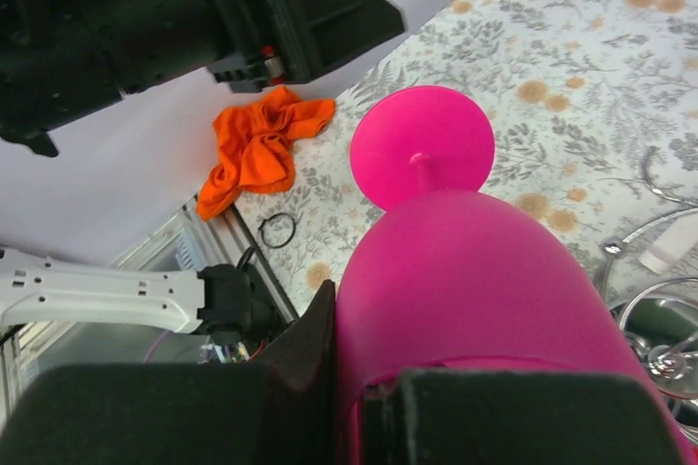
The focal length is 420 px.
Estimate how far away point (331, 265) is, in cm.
61.2
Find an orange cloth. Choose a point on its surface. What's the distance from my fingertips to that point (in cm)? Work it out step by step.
Where the fingertips would meet: at (348, 289), depth ≈ 14.9 cm
Orange cloth: at (260, 128), depth ≈ 68.7 cm
Forward = object depth − fingertip depth = 68.7 − 14.9 = 53.8 cm
Right of the fingertips ≈ -14.8 cm
Down from the fingertips ≈ -19.7 cm
Distance = √(forward² + right² + down²) = √(53.8² + (-14.8)² + (-19.7)²) = 59.2 cm
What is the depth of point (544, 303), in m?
0.09
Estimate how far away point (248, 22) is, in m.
0.20
